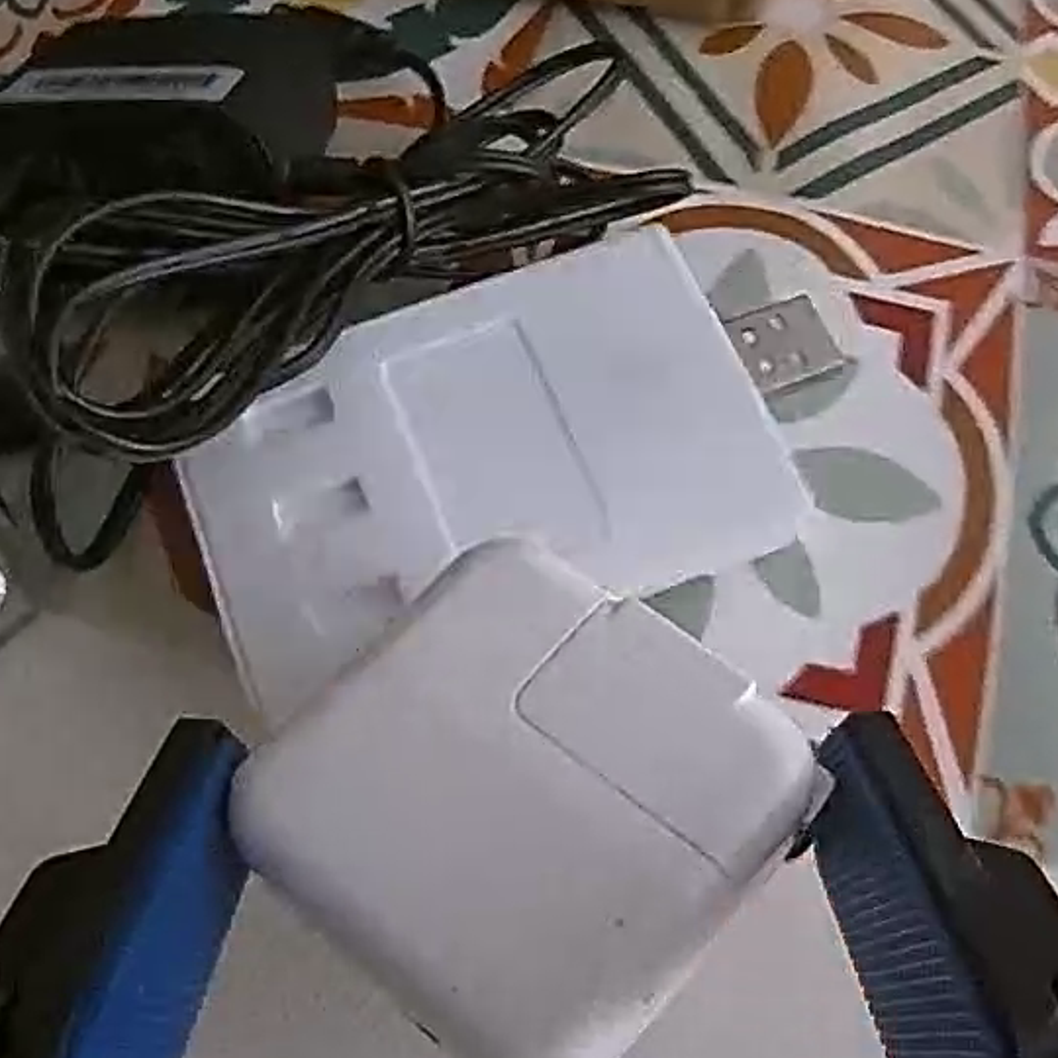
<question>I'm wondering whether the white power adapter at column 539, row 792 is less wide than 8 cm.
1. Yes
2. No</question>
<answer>1. Yes</answer>
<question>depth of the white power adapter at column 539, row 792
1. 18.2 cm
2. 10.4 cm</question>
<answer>2. 10.4 cm</answer>
